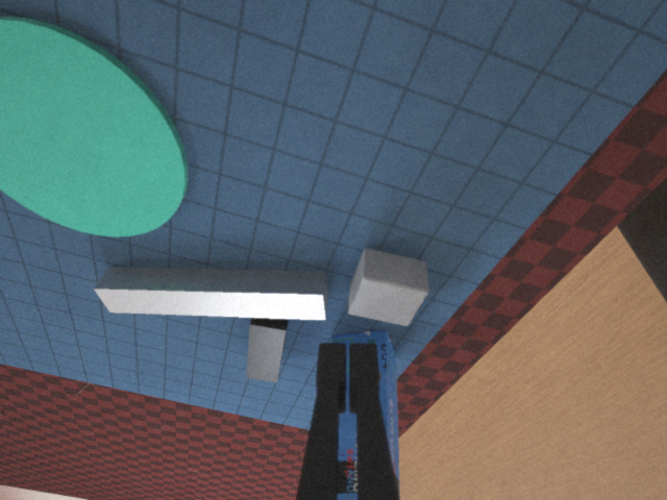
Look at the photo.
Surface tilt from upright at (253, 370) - 90 deg
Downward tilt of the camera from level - 46 deg
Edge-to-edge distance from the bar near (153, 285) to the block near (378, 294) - 13 mm
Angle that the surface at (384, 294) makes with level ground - 0 deg
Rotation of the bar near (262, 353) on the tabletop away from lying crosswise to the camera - 80 deg
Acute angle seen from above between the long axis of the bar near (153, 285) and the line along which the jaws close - 2 deg
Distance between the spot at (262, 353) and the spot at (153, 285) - 75 mm
